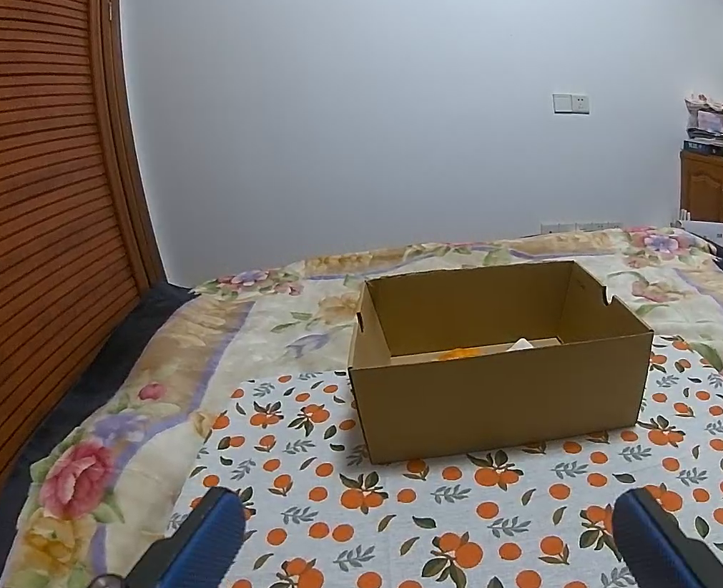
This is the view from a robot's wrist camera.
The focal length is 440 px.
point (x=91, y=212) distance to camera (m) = 0.821
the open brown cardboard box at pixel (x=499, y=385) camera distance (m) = 0.396
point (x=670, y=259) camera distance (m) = 0.941
